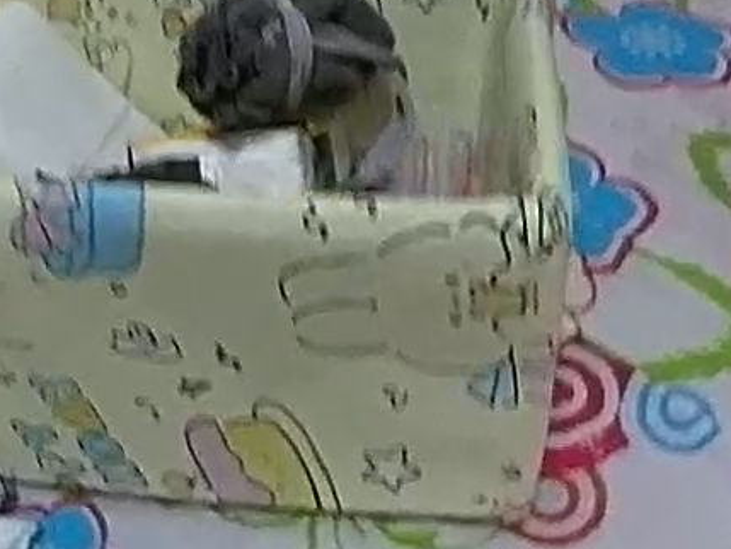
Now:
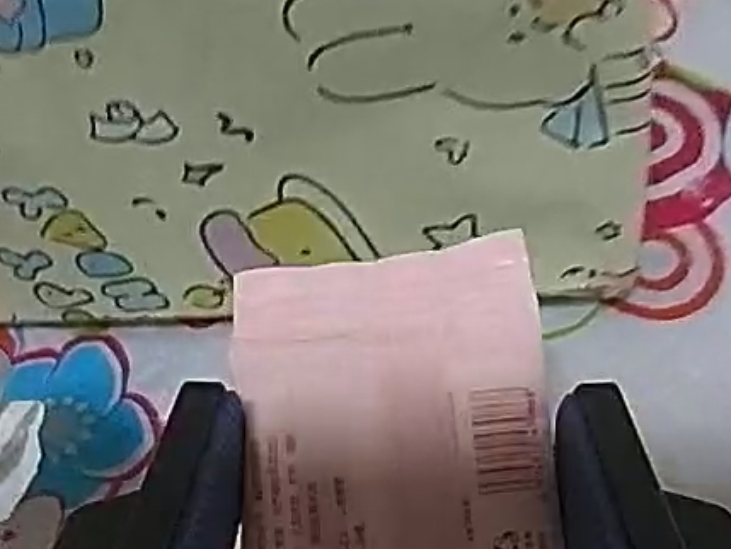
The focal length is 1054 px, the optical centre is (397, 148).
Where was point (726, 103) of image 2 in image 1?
[626, 371]
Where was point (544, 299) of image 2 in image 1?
[454, 519]
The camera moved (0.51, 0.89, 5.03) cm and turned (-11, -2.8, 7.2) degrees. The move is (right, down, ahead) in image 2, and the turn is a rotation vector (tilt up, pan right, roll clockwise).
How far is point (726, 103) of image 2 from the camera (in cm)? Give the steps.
In image 1: (626, 371)
Lens distortion: too large to triangulate
Depth ≈ 24.7 cm
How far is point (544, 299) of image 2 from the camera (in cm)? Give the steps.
In image 1: (454, 519)
Lens distortion: too large to triangulate
Depth ≈ 21.2 cm
